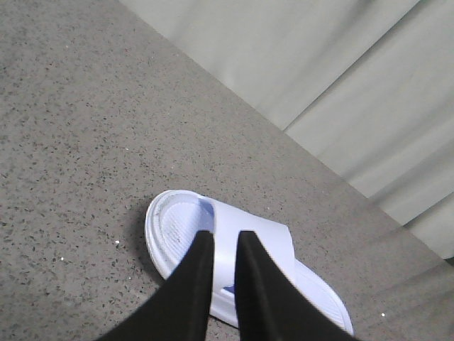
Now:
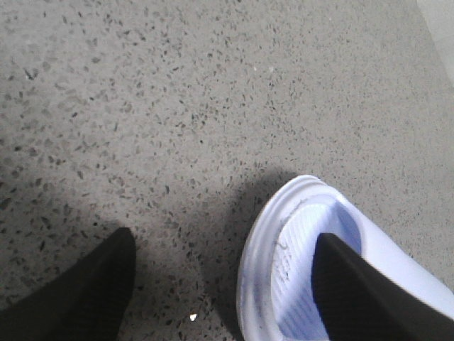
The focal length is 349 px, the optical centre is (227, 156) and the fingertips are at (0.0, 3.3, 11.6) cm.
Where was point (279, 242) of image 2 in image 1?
[163, 222]
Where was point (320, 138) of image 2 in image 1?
[186, 176]
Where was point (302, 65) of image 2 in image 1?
[158, 141]
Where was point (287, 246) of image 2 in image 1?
[173, 225]
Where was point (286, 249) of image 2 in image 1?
[173, 226]
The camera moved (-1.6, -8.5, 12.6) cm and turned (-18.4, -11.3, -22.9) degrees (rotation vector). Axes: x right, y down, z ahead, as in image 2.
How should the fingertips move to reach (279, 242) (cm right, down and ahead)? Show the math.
Match in image 1: (163, 222)
Lens distortion: small
With the camera's turn undone = (163, 222) rotated by (18.4, 11.3, 22.9) degrees = (233, 95)
Parallax in y = 95 - 242 = -147 px
Pixels from centre = 95 - 156 = -61 px
Depth = (focal length · move down - pixels from centre · move ahead) / parallax = (349 · (-8.5) - (-61) · 12.6) / (-147) = (-2966.5 - (-768.6)) / (-147) = -2197.9 / (-147) = 15.0 cm
Right of the camera = (x - centre x) · depth / focal length = (279 - 227) · 15.0 / 349 = 2.2 cm
Down from the camera = (y - centre y) · depth / focal length = (242 - 156) · 15.0 / 349 = 3.7 cm
From the fingertips = (right, down, depth) - fingertips = (2.2, 3.7, 15.0) - (0.0, 3.3, 11.6) = (2.2, 0.4, 3.4) cm
Between the fingers? no
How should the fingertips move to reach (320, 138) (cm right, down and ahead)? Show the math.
Match in image 1: (186, 176)
Lens distortion: small
With the camera's turn undone = (186, 176) rotated by (18.4, 11.3, 22.9) degrees = (272, 60)
Parallax in y = 60 - 138 = -78 px
Pixels from centre = 60 - 156 = -96 px
Depth = (focal length · move down - pixels from centre · move ahead) / parallax = (349 · (-8.5) - (-96) · 12.6) / (-78) = (-2966.5 - (-1209.6)) / (-78) = -1756.9 / (-78) = 22.5 cm
Right of the camera = (x - centre x) · depth / focal length = (320 - 227) · 22.5 / 349 = 6.0 cm
Down from the camera = (y - centre y) · depth / focal length = (138 - 156) · 22.5 / 349 = -1.2 cm
From the fingertips = (right, down, depth) - fingertips = (6.0, -1.2, 22.5) - (0.0, 3.3, 11.6) = (6.0, -4.5, 10.9) cm
Between the fingers? no
